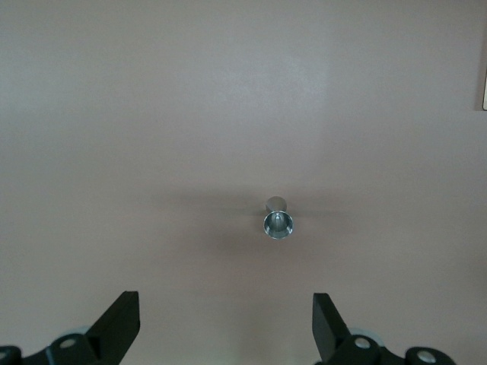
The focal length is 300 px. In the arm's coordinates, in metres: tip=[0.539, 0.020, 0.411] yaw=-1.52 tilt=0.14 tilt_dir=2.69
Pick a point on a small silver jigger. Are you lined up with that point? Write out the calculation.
Small silver jigger: pixel (278, 222)
Going straight down, the gripper lands at: (256, 171)
Error right in the picture ≈ 0.040 m
Error up in the picture ≈ -0.076 m
Picture right, in the arm's axes = (cos(yaw), sin(yaw)) = (cos(-1.52), sin(-1.52)) = (0.051, -0.999)
Picture up, in the arm's axes = (-sin(yaw), cos(yaw)) = (0.999, 0.051)
Move = error right × picture right + error up × picture up = 0.040 × (0.051, -0.999) + (-0.076) × (0.999, 0.051) = (-0.074, -0.044) m
New position = tip + move = (0.539, 0.020) + (-0.074, -0.044) = (0.465, -0.024) m
Length of the move = √((-0.074)² + (-0.044)²) = 0.086 m
Lined up (within 0.02 m)? 0.086 ≥ 0.02, so no
